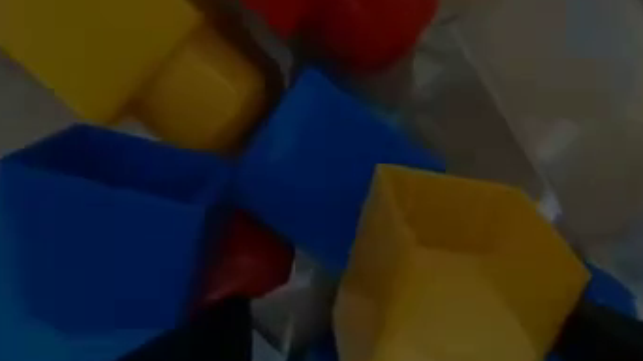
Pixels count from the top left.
Reading the scene right to left like a line of text, which comes first, the blue block at column 324, row 141 or the yellow block at column 465, row 279?
Answer: the yellow block
If the yellow block at column 465, row 279 were moved to the other side of the blue block at column 324, row 141, which way would it travel in the picture, right or left?
Answer: left
